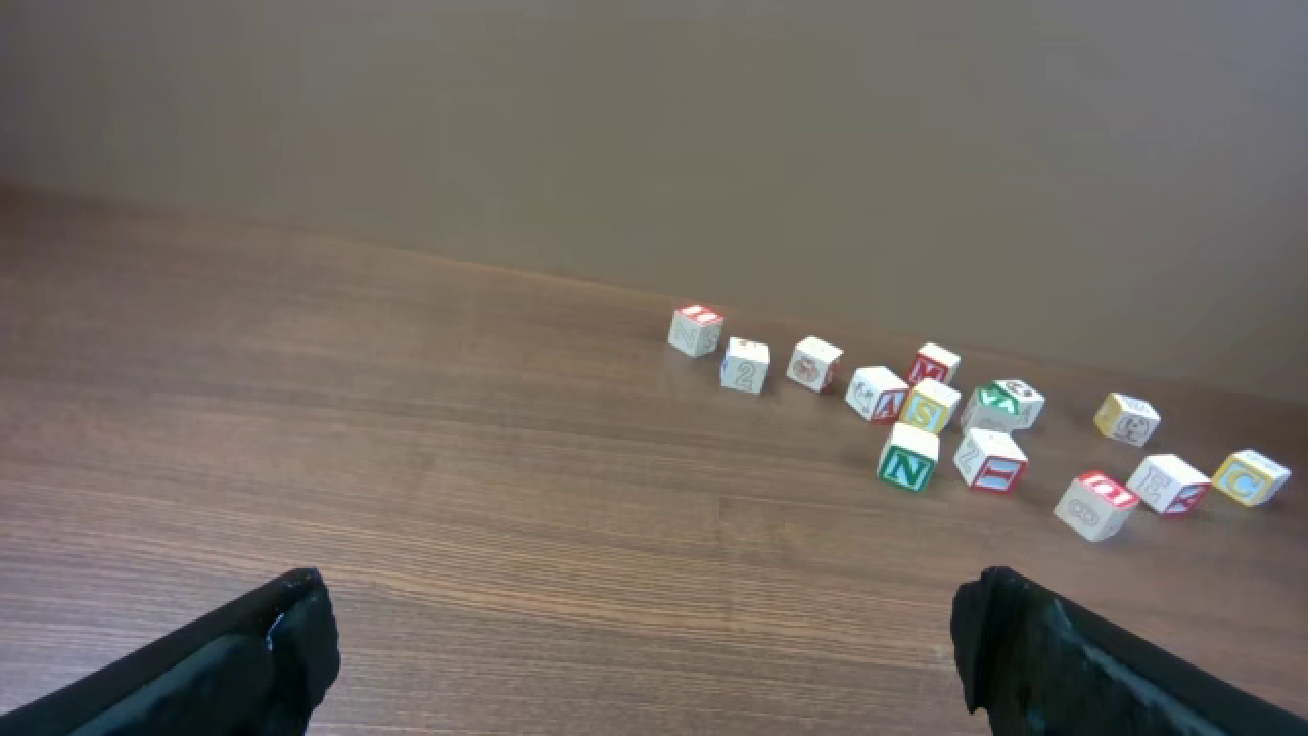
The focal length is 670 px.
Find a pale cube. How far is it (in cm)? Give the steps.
Position in the image: (879, 389)
Opposite edges: (851, 385), (902, 402)
Size in the image = sqrt((902 - 851)**2 + (402 - 385)**2) = 54 px
Actual size ~ 3.9 cm
Depth = focal length * actual size / size in the image = 670 * 3.9 / 54 = 48.4 cm
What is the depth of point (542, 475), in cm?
38.1
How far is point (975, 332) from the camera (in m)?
0.67
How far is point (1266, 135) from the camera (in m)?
0.57
